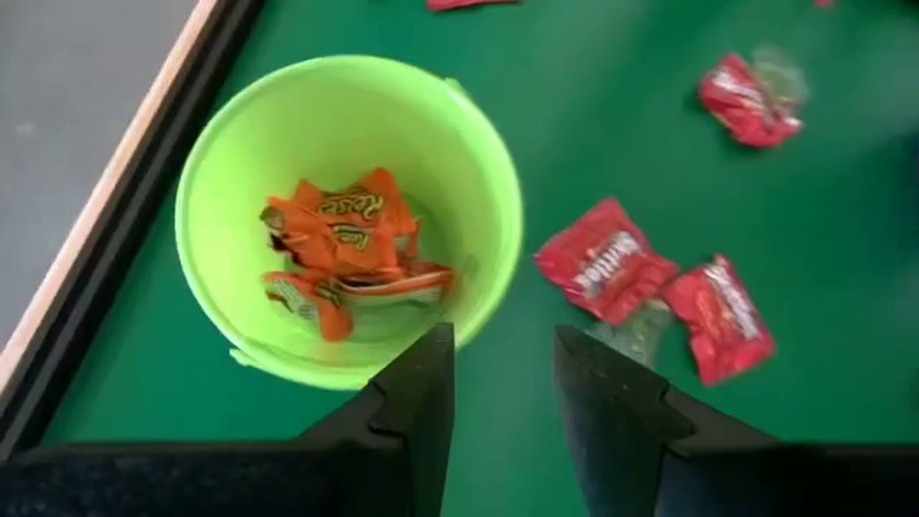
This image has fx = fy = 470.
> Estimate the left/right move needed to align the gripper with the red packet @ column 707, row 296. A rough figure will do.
16 centimetres to the right
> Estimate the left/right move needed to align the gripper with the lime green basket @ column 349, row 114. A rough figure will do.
7 centimetres to the left
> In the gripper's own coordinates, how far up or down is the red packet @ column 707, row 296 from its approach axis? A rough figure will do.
8 centimetres down
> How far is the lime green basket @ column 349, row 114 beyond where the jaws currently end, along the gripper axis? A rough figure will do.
16 centimetres
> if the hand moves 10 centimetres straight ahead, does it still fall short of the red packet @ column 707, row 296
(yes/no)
Yes
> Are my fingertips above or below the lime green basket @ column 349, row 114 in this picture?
Below
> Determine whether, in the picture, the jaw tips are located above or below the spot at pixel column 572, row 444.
Above
